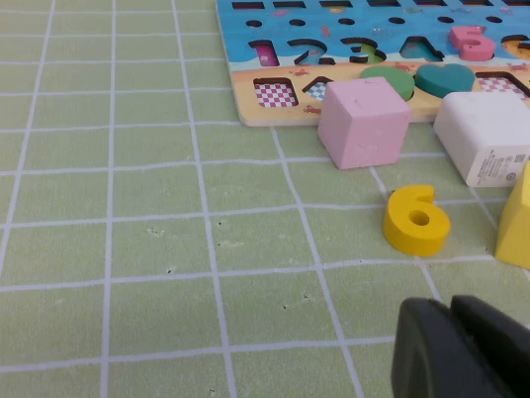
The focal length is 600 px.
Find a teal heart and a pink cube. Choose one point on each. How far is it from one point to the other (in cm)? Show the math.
Teal heart: at (438, 81), depth: about 38.2 cm
Pink cube: at (364, 123), depth: about 31.2 cm
Difference across the image: about 7.2 cm
Depth difference = 38.2 - 31.2 = 7.0 cm
Distance = sqrt(difference across the image^2 + depth difference^2) = sqrt(7.2^2 + 7.0^2) = 10.0 cm
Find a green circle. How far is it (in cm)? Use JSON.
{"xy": [398, 78], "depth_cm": 38.7}
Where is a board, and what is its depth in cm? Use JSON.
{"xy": [289, 44], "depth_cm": 44.0}
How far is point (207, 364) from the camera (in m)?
0.236
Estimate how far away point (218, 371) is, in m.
0.234
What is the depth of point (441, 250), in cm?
28.8
